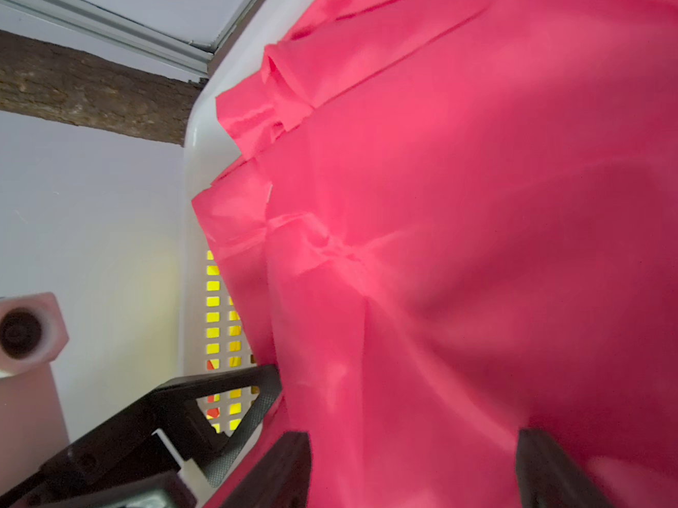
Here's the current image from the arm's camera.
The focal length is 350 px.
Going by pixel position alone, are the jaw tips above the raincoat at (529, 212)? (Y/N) N
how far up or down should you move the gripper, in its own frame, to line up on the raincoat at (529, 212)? Up: 5.6 centimetres
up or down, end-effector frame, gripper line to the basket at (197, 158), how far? Up: 3.5 centimetres
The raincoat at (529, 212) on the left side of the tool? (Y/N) N
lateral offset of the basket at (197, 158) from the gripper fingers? Left: 14.4 centimetres
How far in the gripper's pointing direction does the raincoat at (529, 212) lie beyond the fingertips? Roughly 2.6 centimetres
